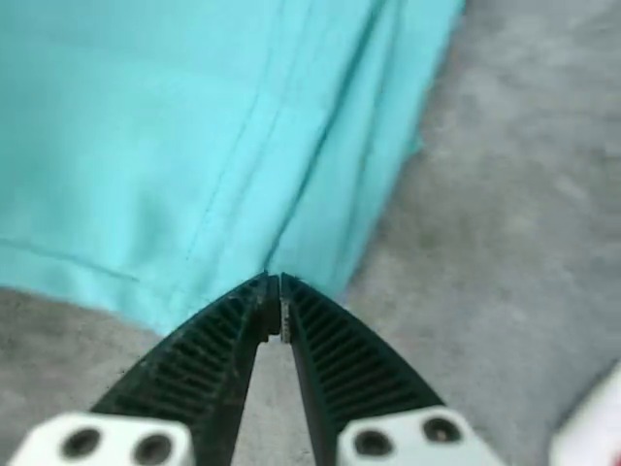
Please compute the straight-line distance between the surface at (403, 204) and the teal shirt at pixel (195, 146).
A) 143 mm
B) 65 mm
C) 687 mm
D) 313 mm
B) 65 mm
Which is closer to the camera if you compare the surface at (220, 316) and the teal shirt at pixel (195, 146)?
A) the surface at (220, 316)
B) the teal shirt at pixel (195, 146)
A) the surface at (220, 316)
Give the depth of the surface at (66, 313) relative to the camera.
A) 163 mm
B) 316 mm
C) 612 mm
A) 163 mm
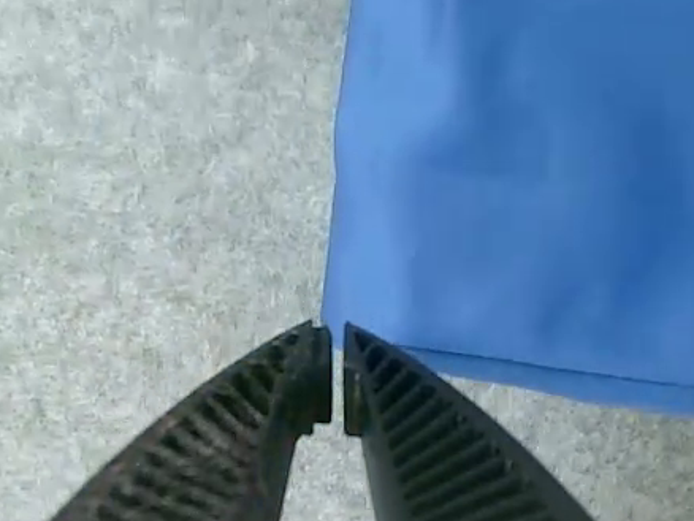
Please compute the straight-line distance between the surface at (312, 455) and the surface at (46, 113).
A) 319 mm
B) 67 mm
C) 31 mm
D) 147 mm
D) 147 mm
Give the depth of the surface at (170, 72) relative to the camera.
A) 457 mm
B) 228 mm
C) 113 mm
B) 228 mm
